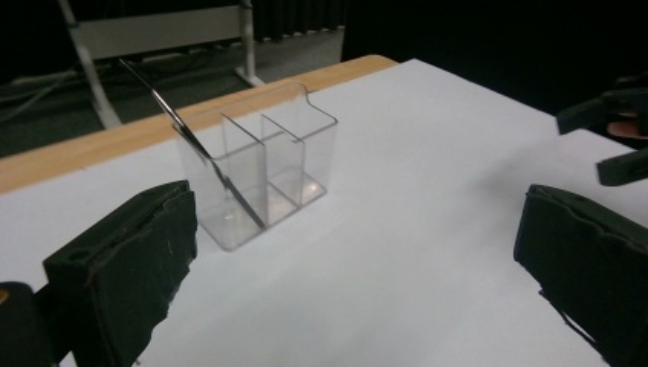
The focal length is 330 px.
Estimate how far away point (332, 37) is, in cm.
260.8
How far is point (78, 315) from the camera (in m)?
0.055
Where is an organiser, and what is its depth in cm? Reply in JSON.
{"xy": [257, 159], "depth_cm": 24.9}
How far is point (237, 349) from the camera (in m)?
0.230
